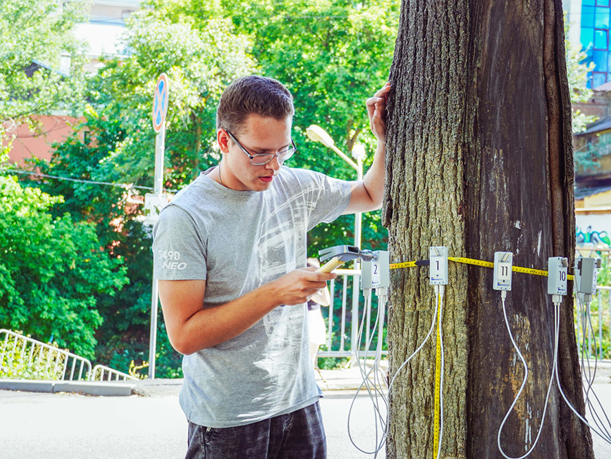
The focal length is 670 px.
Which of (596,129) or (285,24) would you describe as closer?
(285,24)

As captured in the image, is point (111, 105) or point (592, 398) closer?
point (592, 398)

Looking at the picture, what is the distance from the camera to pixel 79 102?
24.8 metres

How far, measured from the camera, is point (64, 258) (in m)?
17.8

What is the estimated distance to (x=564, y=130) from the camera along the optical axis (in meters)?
2.26

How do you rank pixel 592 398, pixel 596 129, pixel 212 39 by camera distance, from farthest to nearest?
pixel 596 129 > pixel 212 39 > pixel 592 398

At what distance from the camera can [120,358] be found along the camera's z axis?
805 inches

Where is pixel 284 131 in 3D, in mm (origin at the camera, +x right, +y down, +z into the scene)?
(-71, -327, 2241)

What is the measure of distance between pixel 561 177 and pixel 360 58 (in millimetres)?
19164

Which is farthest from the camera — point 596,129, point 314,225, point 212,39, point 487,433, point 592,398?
point 596,129

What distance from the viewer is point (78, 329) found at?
17.6 metres

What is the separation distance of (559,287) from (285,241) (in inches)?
35.7

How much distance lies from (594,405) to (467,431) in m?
5.68

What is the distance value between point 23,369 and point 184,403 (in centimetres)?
839

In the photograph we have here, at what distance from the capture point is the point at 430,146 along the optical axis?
2.20 m

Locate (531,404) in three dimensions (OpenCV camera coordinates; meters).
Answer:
(0.70, 0.55, 2.10)

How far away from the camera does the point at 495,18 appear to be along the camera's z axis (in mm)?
2186

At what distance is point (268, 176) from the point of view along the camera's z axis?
2.25 metres

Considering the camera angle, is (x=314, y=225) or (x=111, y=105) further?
(x=111, y=105)

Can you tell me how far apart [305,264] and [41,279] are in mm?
16215

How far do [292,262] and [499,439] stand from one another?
89 cm

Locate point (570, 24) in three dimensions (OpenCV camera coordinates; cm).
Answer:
(1193, -921, 3025)

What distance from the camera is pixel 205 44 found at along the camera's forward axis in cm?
1852
